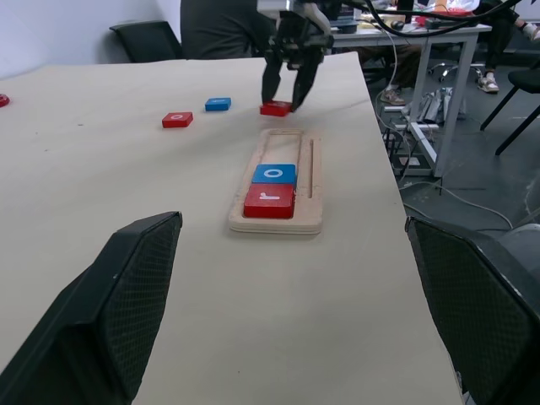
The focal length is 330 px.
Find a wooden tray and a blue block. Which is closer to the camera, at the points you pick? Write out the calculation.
Wooden tray: at (297, 147), depth ≈ 30.2 cm
Blue block: at (267, 173), depth ≈ 25.0 cm
Depths: 25.0 < 30.2
Answer: blue block
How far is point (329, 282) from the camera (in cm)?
17.2
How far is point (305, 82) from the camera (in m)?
0.371
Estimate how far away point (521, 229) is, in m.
0.385
